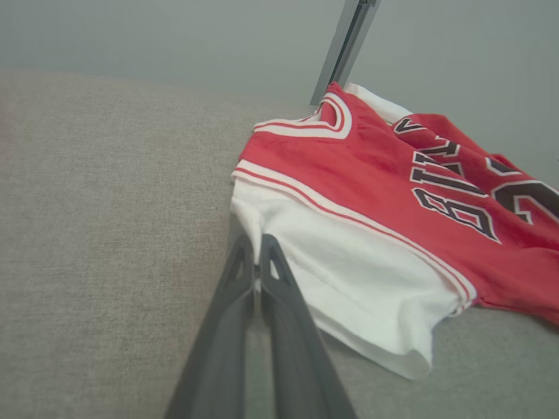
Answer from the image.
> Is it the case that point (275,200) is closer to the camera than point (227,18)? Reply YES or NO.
YES
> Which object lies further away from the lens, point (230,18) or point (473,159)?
point (230,18)
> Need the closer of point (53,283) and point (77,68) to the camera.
point (53,283)
